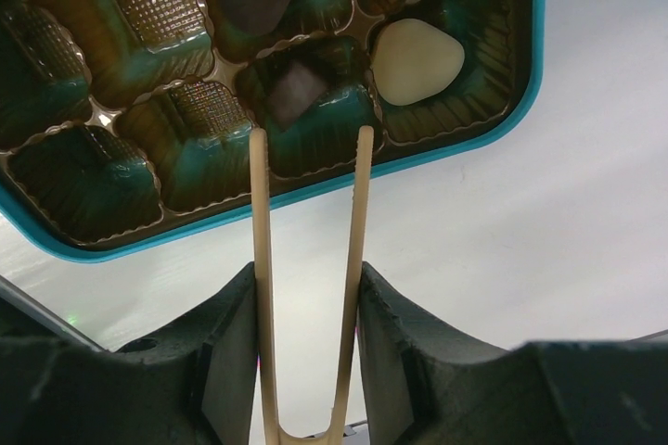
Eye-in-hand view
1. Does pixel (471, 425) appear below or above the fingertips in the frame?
below
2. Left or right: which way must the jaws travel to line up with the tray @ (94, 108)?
left
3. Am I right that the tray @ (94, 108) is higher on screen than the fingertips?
yes
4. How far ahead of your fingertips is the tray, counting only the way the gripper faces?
2.5 centimetres
